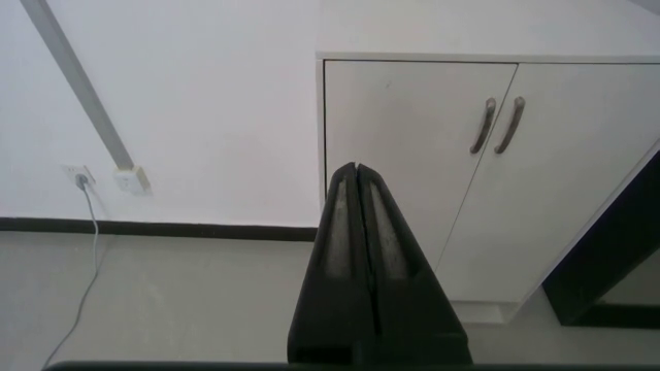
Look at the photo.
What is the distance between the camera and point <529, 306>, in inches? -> Roughly 39.6 inches from the viewpoint.
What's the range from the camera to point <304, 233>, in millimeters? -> It's 1123 millimeters away.
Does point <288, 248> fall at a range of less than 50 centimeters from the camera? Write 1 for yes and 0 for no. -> 0
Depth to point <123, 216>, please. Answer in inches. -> Approximately 43.9 inches.
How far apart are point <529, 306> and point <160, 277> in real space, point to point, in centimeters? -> Estimated: 113.7 centimeters.
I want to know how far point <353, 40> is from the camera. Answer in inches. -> It's 17.2 inches away.
